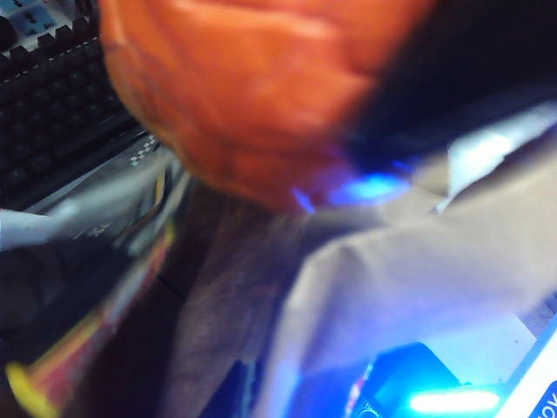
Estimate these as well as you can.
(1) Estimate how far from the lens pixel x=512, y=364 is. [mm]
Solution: It's roughly 1208 millimetres from the lens.
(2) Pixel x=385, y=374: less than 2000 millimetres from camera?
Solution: Yes.
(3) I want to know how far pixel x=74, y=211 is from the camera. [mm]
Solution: It's 356 millimetres away.
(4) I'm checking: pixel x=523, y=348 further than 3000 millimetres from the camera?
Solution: No.
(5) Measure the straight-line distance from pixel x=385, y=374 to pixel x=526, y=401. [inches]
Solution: Around 25.3 inches.
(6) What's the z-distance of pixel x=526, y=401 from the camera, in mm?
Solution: 390 millimetres, roughly.
